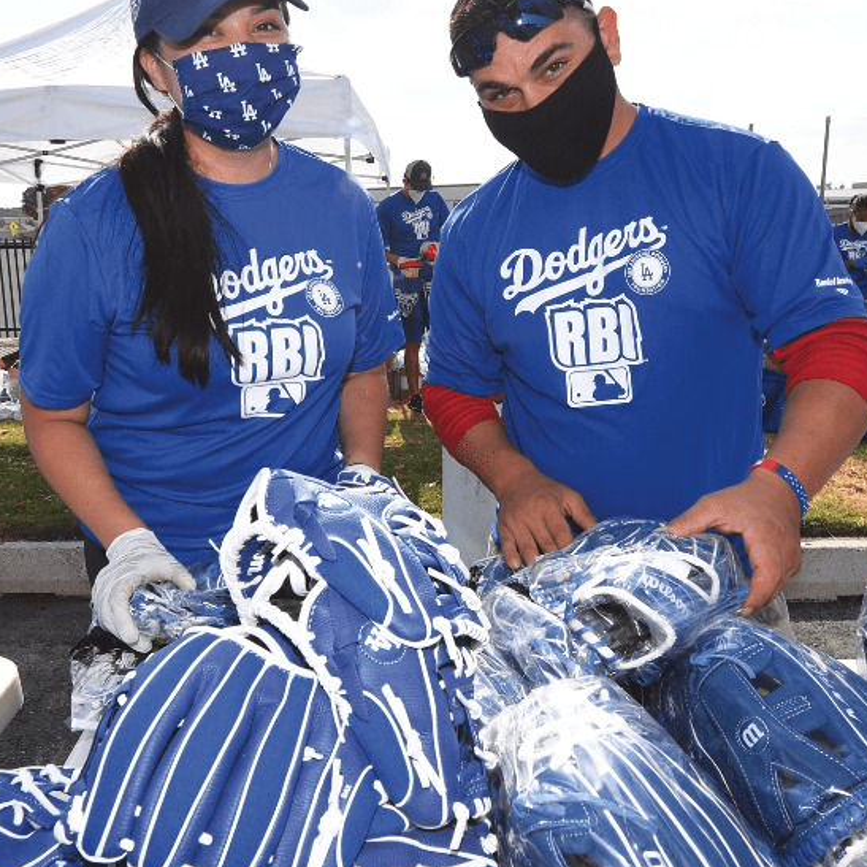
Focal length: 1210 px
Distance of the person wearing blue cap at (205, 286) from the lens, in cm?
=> The camera is 136.5cm from the person wearing blue cap at (205, 286).
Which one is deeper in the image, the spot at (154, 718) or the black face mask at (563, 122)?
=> It would be the black face mask at (563, 122).
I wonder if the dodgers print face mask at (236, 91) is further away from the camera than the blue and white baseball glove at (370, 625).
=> Yes
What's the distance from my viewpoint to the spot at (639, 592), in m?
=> About 1.022m.
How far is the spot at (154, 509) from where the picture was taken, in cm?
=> Roughly 144.0cm from the viewpoint.
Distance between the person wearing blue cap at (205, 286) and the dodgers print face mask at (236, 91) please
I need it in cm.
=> 24.5cm or so.
